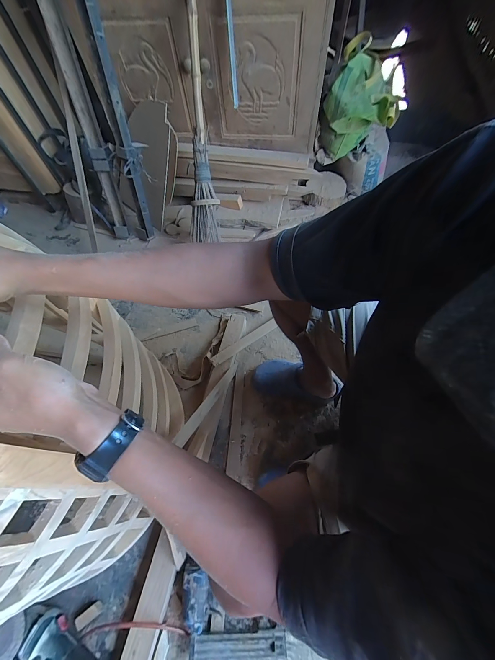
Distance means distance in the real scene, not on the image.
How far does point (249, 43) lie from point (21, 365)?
111.9 cm

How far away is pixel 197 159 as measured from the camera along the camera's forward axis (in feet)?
3.01

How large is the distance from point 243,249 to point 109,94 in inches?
36.42

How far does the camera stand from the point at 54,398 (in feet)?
0.74

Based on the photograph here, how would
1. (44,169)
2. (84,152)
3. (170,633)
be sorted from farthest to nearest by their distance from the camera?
1. (44,169)
2. (84,152)
3. (170,633)

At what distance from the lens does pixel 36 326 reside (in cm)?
32.5

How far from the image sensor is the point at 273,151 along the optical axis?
1.07m

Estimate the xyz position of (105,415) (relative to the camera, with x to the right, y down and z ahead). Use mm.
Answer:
(-127, 77, 243)

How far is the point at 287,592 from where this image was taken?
0.747 ft

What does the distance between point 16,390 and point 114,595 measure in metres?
0.72

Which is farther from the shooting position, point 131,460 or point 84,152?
point 84,152

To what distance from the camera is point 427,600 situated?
17.3cm

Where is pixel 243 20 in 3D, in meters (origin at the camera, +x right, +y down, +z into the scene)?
(-0.012, -0.921, 0.807)

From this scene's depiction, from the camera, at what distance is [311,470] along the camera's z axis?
41.9cm

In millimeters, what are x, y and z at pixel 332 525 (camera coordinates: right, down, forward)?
(110, 251, 349)

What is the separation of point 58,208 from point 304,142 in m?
1.15

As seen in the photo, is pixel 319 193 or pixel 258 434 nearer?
pixel 258 434

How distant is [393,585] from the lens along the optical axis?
0.19 metres

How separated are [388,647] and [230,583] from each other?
12.3cm

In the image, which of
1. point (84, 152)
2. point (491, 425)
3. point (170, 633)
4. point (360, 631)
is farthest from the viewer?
point (84, 152)

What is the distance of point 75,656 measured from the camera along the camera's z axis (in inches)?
21.20

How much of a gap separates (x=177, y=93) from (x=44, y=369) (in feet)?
3.83

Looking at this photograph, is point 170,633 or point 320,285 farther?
point 170,633
